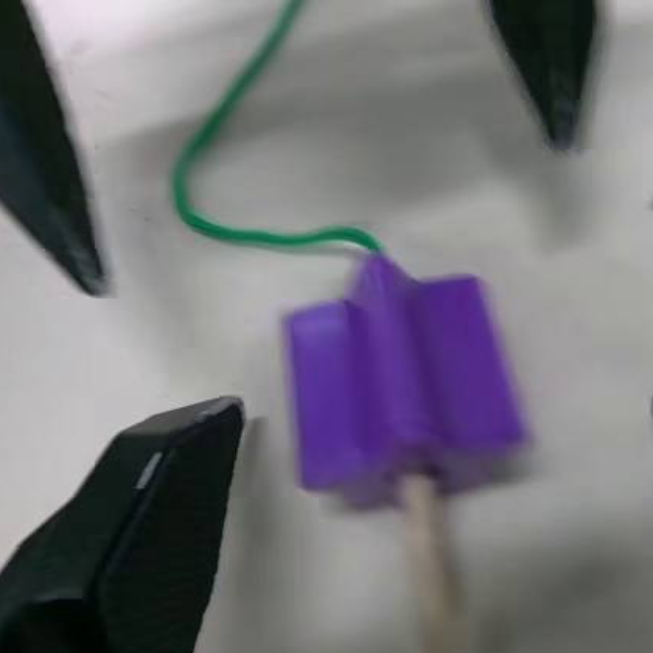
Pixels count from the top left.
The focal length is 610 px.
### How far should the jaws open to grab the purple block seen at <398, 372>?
1.3 inches

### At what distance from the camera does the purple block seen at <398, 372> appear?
3.5 inches

